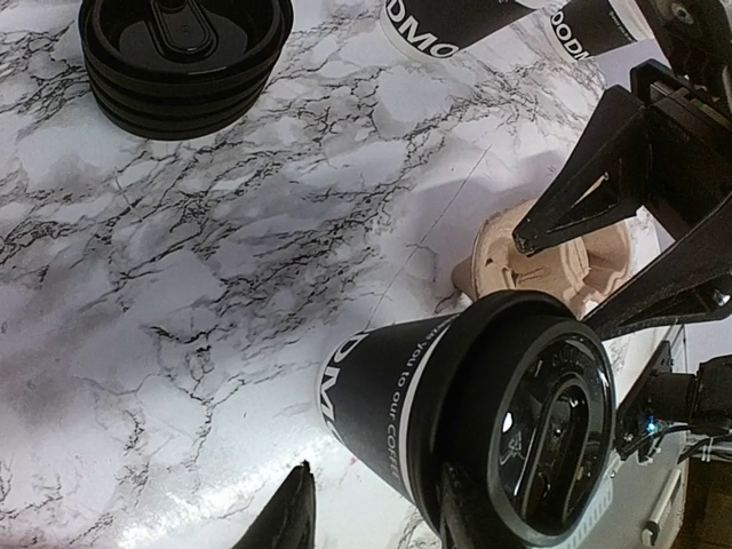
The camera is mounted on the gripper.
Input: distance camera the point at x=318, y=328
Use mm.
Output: 194
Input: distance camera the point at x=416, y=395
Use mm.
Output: 98
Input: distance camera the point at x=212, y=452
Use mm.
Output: 161
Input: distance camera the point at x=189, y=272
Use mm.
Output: 164
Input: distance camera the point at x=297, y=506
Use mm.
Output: 74
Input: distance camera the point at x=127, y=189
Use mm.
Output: 151
